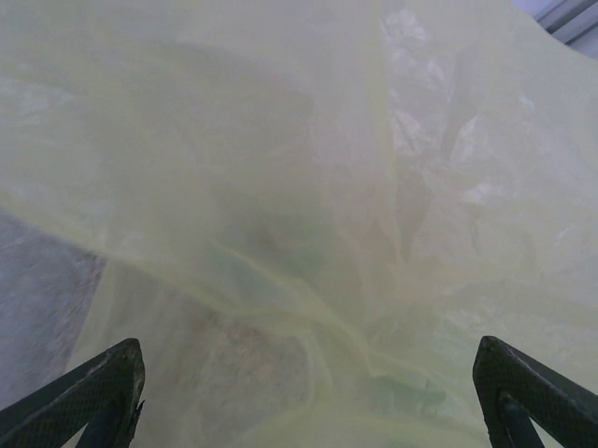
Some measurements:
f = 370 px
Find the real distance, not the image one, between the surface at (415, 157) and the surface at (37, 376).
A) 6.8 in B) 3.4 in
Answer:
A
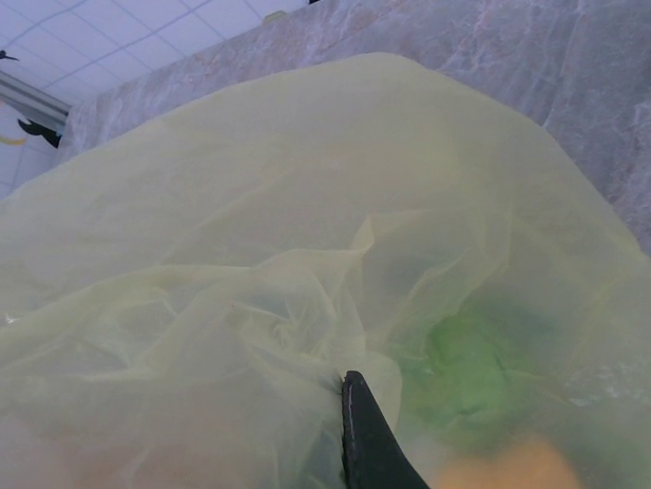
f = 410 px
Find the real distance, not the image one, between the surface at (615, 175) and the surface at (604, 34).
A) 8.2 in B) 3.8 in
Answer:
B
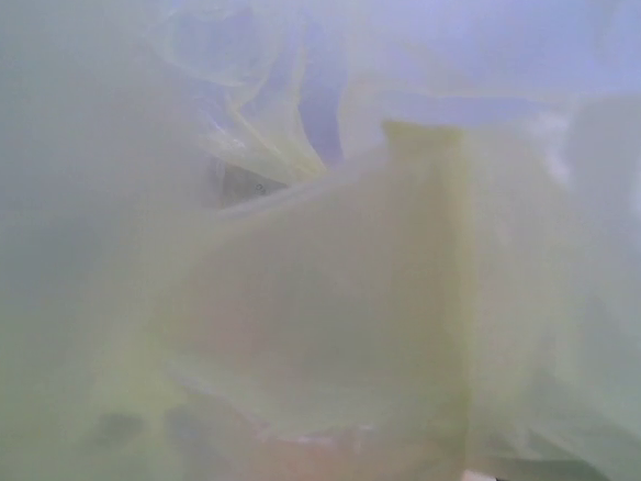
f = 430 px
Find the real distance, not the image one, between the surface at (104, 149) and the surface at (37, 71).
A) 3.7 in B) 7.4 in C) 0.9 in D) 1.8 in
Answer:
D
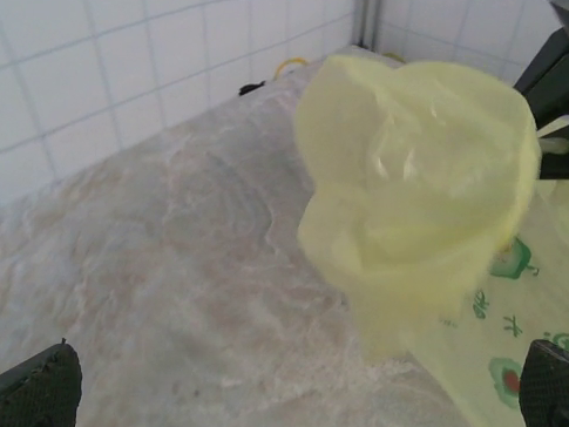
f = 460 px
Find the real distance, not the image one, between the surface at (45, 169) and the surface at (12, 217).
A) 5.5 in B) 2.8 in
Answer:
B
